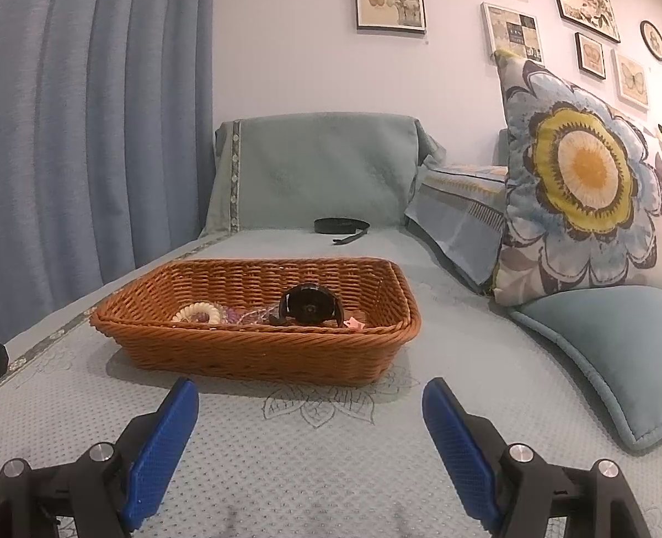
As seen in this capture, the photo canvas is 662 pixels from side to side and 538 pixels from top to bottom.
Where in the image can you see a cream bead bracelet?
(199, 312)

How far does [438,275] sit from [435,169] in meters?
0.61

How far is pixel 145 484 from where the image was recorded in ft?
0.19

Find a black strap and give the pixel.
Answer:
(342, 227)

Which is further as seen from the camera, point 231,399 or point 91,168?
point 91,168

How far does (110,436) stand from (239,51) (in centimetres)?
156.0

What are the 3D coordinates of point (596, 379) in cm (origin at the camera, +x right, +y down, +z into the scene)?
(26.0, 9.9, 24.1)

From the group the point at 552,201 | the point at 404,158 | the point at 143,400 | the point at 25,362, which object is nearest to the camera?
the point at 143,400

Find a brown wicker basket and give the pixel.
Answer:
(259, 360)

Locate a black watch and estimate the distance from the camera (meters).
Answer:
(311, 306), 0.326 meters

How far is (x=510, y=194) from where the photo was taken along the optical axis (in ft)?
1.35

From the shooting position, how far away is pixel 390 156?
1.20 metres

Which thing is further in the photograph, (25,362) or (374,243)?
(374,243)

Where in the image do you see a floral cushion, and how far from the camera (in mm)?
[590, 181], 336 mm

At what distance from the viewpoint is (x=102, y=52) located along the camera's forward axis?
59.7 cm

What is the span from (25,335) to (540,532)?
61.2 centimetres

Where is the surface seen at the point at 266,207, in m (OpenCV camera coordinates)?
(-0.234, -0.227, 1.223)

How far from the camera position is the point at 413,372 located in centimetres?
29.1

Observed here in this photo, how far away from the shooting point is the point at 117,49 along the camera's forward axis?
63.0cm

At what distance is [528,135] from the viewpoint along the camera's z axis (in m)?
0.38

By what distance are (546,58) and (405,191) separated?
3.623 feet

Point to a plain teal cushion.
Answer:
(645, 358)

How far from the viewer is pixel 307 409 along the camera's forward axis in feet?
0.78
